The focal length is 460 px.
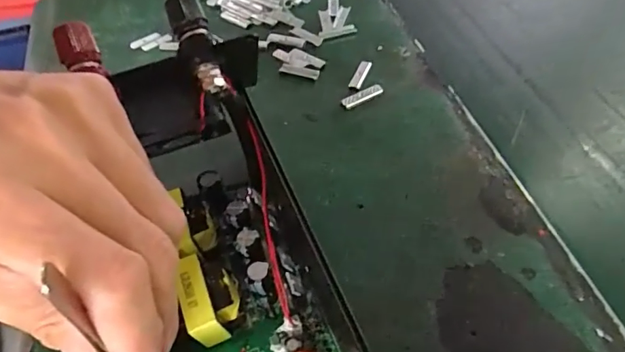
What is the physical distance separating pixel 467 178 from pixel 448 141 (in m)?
0.031

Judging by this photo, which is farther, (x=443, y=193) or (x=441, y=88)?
(x=441, y=88)

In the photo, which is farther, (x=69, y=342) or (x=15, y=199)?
(x=69, y=342)

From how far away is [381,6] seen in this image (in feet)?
1.281

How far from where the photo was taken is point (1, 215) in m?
0.111

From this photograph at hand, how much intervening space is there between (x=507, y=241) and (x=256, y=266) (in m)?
0.135

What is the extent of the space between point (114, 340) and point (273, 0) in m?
0.332

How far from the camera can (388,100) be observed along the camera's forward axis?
320 millimetres

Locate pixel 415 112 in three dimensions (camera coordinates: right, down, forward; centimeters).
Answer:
(6.9, -4.3, 31.0)

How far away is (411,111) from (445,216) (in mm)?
85

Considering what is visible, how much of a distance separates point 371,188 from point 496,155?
84 millimetres

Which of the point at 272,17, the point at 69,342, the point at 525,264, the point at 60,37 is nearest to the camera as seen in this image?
the point at 69,342

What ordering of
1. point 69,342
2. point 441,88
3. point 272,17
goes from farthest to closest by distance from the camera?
point 272,17 → point 441,88 → point 69,342

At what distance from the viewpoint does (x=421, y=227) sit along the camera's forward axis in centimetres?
25.7

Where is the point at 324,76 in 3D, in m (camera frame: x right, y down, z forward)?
(0.009, -0.073, 0.338)

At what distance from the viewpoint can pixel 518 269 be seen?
23.7cm

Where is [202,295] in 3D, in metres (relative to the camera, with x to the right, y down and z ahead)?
(-0.047, 0.051, 0.198)

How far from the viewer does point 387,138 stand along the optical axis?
29.9 cm

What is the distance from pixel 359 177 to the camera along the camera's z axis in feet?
0.925

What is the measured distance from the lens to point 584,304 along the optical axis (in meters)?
0.226

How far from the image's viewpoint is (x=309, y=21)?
0.379 metres

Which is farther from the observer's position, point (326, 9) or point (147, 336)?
point (326, 9)
